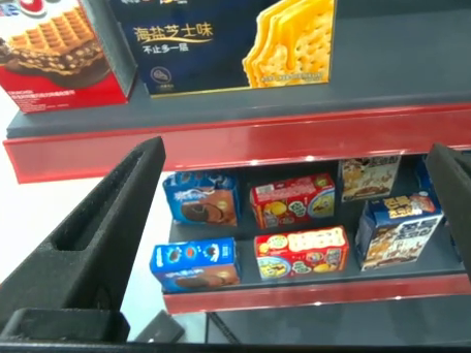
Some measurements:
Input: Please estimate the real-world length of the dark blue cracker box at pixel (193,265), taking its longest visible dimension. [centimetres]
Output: Roughly 13 cm.
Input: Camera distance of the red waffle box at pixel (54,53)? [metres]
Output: Approximately 0.25 m.
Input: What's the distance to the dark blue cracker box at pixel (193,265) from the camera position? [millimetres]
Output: The depth is 520 mm.
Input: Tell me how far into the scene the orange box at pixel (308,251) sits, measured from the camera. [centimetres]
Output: Looks like 52 cm.
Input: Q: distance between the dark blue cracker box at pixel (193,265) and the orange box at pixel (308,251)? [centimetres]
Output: Around 18 cm.
